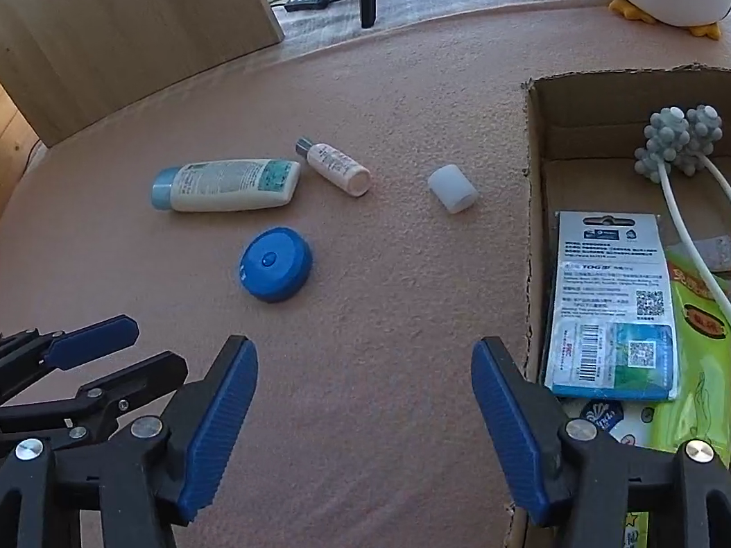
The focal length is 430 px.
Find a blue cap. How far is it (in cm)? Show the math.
Location: (277, 260)
Endpoints: (249, 292), (303, 238)
Size in pixels = sqrt((303 - 249)^2 + (292 - 238)^2) = 76 px
True size ≈ 4.9 cm
Distance from the camera = focal length * true size / size in pixels = 430 * 4.9 / 76 = 27.7 cm
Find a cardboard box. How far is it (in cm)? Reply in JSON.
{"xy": [585, 119], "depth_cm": 21.1}
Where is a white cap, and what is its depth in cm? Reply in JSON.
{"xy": [450, 185], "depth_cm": 25.3}
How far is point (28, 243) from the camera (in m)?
0.489
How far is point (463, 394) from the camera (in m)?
0.198
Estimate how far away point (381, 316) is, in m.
0.238
